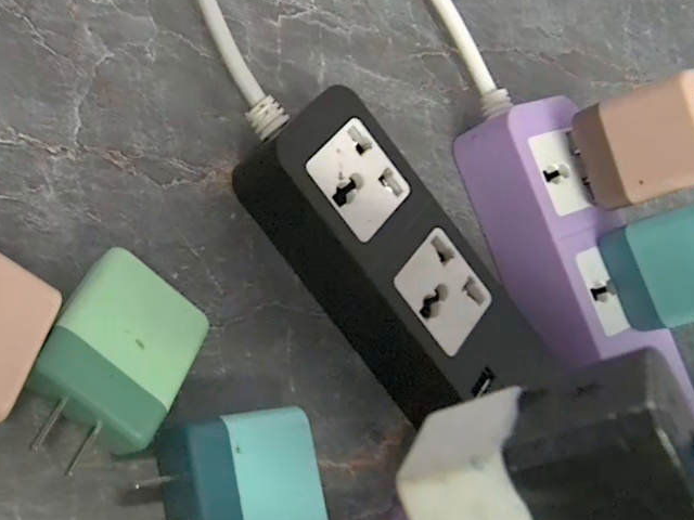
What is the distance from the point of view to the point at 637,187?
1.081 feet

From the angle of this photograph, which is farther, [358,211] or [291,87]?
[291,87]

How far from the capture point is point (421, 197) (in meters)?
0.291

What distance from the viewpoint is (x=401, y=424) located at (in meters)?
0.297

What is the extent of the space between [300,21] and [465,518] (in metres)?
0.239

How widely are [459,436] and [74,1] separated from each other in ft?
0.677

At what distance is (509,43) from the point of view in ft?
1.319

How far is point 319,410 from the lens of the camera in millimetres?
276

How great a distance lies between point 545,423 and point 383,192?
0.526ft

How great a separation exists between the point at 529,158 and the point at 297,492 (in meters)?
0.173

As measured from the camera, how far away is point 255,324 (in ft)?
0.881

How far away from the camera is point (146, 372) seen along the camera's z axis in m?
0.211

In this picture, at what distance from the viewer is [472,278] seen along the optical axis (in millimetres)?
296

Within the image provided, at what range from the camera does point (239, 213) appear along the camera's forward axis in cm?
27.7

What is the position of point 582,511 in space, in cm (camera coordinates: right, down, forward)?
(3.4, 3.6, 12.5)

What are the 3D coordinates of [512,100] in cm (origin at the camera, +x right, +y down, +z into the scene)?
(7.5, -7.3, 39.1)

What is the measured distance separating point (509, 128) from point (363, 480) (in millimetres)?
151

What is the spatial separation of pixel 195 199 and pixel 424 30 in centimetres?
15.7

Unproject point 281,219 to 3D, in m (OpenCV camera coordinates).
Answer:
(-0.026, -0.014, 0.270)
